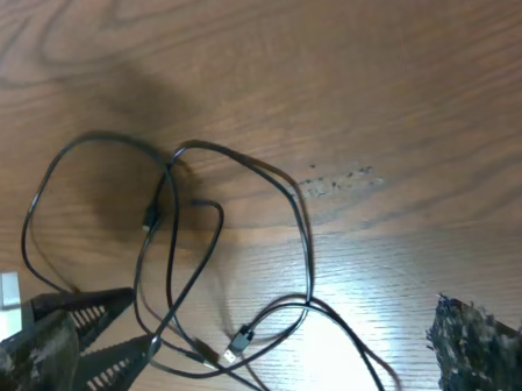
Input: Along the tool's pointing axis, how far past the tip is the small plug at column 243, row 336?
Output: 8.4 inches.
